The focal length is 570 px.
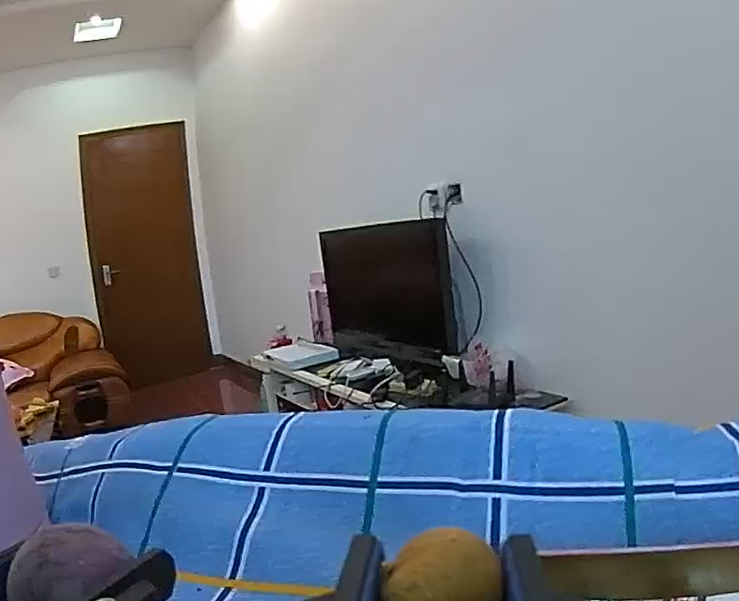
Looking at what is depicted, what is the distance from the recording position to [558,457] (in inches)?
12.24

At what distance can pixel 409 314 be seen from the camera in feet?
6.43

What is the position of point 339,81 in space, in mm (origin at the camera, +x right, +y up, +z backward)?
(-153, 988, -2423)

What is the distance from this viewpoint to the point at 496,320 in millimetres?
1791

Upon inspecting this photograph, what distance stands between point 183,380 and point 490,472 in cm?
432.8

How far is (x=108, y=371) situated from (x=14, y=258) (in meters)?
1.49

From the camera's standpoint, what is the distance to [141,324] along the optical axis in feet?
14.12

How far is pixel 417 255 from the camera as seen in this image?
1.87 m

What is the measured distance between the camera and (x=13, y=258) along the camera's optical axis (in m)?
3.75

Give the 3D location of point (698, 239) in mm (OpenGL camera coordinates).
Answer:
(747, 172, -1152)

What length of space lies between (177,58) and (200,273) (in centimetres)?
188.8

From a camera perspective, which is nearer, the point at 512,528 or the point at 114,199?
the point at 512,528

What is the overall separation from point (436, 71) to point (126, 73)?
11.190 feet

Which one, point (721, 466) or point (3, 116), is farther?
point (3, 116)

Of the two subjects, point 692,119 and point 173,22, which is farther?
point 173,22

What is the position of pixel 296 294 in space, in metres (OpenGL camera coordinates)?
(-0.403, 0.039, -3.109)

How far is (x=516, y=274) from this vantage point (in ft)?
5.54

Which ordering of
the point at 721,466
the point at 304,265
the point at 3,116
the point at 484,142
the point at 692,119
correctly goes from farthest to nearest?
the point at 3,116, the point at 304,265, the point at 484,142, the point at 692,119, the point at 721,466

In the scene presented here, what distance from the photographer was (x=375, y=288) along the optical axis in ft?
6.94

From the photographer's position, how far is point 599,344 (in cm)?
144.6

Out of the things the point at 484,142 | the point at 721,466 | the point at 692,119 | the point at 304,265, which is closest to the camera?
the point at 721,466

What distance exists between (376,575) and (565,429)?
0.850 ft

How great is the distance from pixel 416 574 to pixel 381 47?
7.481 ft
